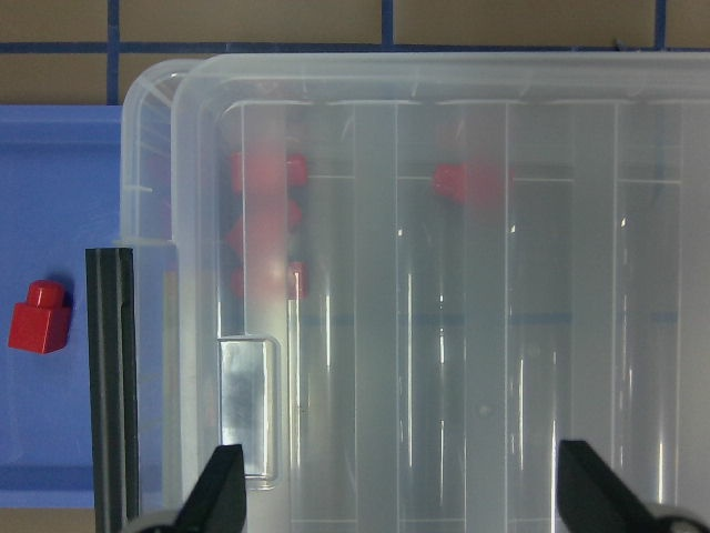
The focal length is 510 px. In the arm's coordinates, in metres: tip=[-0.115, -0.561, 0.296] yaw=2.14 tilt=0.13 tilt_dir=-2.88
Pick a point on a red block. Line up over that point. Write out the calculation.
Red block: pixel (40, 319)
Spot straight below the gripper: (362, 337)
Gap right in the image ≈ -0.263 m
Gap up in the image ≈ 0.025 m
Image right, in the arm's axes = (cos(yaw), sin(yaw)) = (cos(2.14), sin(2.14)) = (-0.539, 0.842)
Image up, in the arm's axes = (-sin(yaw), cos(yaw)) = (-0.842, -0.539)
Move = gap right × image right + gap up × image up = -0.263 × (-0.539, 0.842) + 0.025 × (-0.842, -0.539) = (0.121, -0.235) m
New position = tip + move = (-0.115, -0.561) + (0.121, -0.235) = (0.006, -0.796) m
Length of the move = √(0.121² + (-0.235)²) = 0.264 m
Lined up before moving (within 0.02 m)? 0.264 ≥ 0.02, so no
